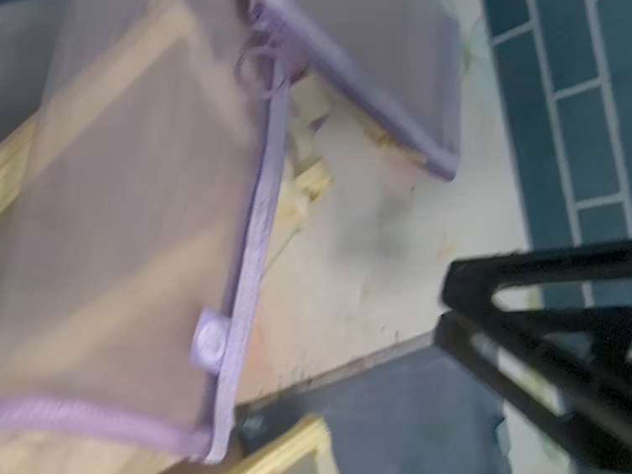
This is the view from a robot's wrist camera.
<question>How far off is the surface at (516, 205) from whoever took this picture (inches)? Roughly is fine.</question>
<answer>Roughly 21 inches from the viewpoint.</answer>
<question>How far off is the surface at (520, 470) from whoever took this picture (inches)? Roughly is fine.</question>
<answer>Roughly 19 inches from the viewpoint.</answer>
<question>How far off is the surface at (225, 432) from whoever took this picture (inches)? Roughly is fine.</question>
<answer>Roughly 9 inches from the viewpoint.</answer>
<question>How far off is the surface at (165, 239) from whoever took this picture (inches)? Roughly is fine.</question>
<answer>Roughly 8 inches from the viewpoint.</answer>
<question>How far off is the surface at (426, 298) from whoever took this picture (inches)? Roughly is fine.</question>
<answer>Roughly 16 inches from the viewpoint.</answer>
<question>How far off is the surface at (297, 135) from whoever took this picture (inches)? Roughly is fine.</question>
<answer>Roughly 12 inches from the viewpoint.</answer>
